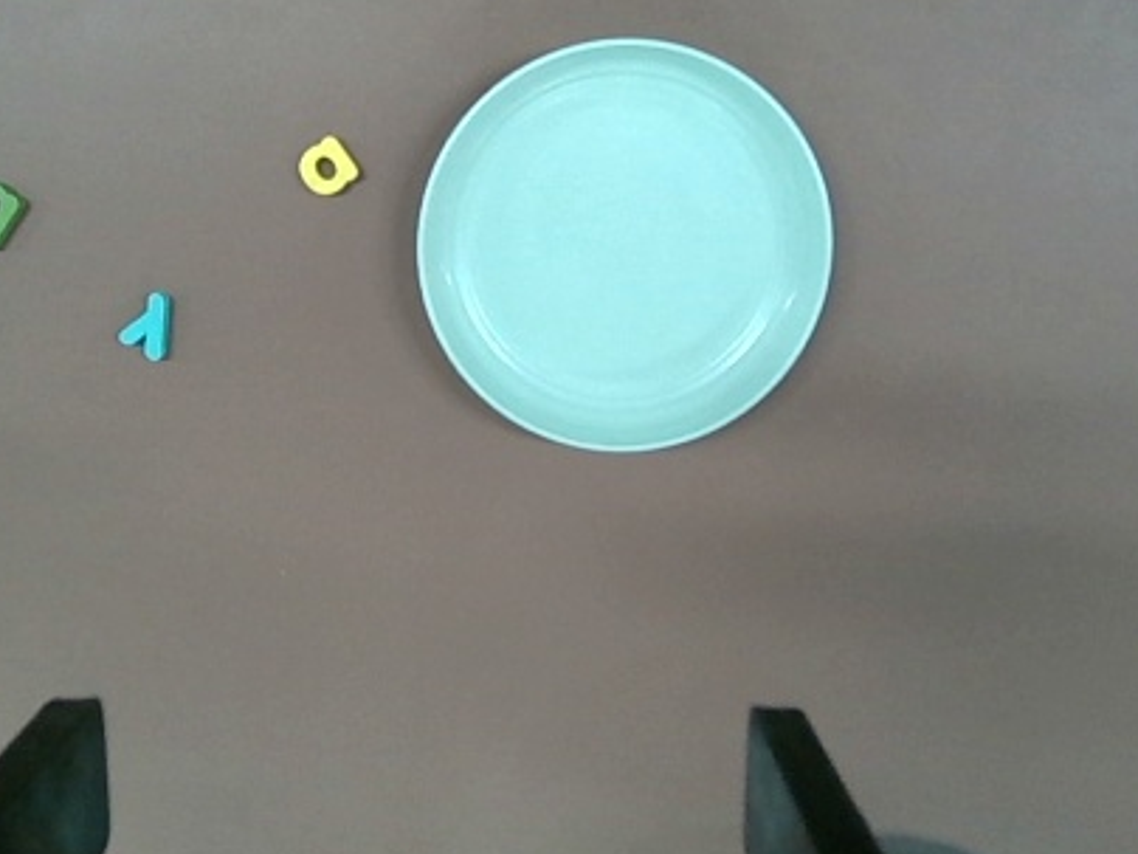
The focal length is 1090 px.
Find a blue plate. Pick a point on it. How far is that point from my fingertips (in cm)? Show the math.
Where the fingertips would meet: pixel (436, 731), depth ≈ 16.4 cm
Blue plate: pixel (623, 215), depth ≈ 53.9 cm
Ahead = object depth − fingertip depth = 53.9 − 16.4 = 37.5 cm
Right of the fingertips ≈ 6.8 cm
Down from the fingertips ≈ -11.8 cm
Distance = √(ahead² + right² + down²) = √(37.5² + 6.8² + (-11.8)²) = 39.9 cm
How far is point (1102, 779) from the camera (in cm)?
59.6
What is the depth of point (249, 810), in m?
0.61
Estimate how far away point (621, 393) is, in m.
0.55
